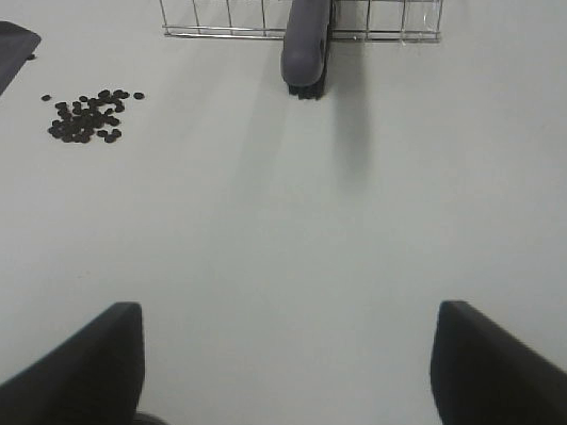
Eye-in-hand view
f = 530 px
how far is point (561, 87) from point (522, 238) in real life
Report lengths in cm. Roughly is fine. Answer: Best guess: 19cm.
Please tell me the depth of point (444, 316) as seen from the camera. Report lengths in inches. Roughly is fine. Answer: Around 4in.
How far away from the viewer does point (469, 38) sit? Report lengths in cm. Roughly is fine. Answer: Roughly 56cm from the viewpoint.
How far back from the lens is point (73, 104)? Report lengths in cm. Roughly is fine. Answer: It's roughly 53cm from the lens.
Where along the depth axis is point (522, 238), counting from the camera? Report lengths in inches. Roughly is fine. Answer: 16in.
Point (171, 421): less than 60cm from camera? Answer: yes
